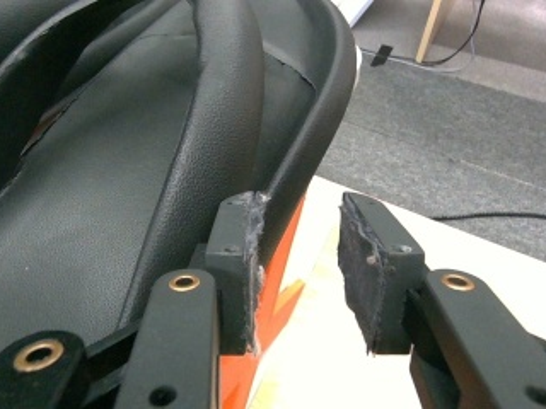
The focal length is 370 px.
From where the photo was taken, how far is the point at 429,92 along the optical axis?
1.34 m

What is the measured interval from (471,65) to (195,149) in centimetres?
160.3

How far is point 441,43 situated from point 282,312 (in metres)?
1.55

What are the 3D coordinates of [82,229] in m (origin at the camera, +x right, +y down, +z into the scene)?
(-0.077, 0.010, 0.148)

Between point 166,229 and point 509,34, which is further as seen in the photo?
point 509,34

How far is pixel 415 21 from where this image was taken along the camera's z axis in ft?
5.12

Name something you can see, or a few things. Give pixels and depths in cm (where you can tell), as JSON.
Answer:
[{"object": "orange support", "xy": [278, 282]}, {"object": "black sandal", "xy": [120, 154], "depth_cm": 16.3}]

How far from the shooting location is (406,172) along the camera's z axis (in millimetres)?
1158

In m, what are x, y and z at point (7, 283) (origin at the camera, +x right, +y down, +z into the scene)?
(-0.101, 0.030, 0.140)

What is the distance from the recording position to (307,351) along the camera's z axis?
28.3cm

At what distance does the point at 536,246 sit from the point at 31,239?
3.891 ft

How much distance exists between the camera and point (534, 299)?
0.29 m

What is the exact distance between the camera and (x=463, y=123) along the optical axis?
124.9 cm

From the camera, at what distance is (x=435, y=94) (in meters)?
1.33

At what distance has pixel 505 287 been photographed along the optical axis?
30.0cm

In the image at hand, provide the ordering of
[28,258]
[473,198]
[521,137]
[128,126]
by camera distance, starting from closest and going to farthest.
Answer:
1. [28,258]
2. [128,126]
3. [473,198]
4. [521,137]

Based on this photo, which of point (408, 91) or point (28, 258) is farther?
point (408, 91)

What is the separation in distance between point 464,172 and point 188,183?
122.2 cm
